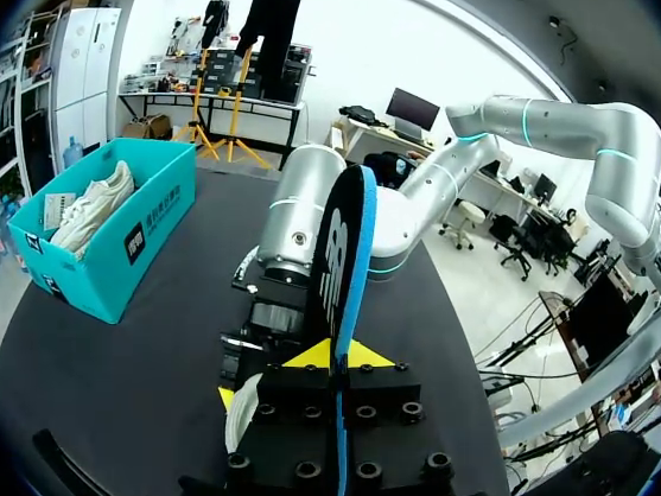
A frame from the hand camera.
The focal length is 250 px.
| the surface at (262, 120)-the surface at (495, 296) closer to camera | surface at (495, 296) |
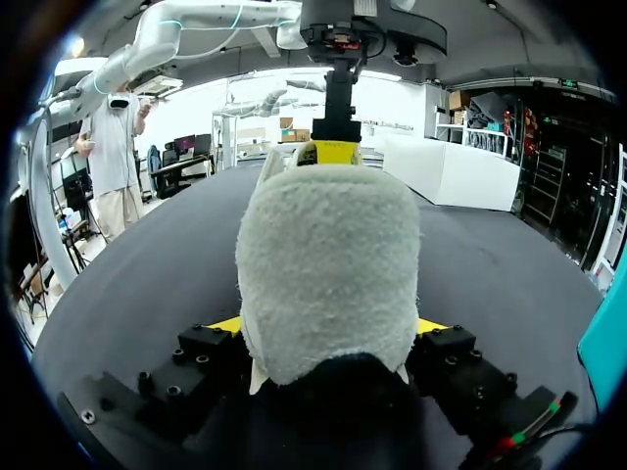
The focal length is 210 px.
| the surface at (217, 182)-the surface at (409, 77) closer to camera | surface at (217, 182) |
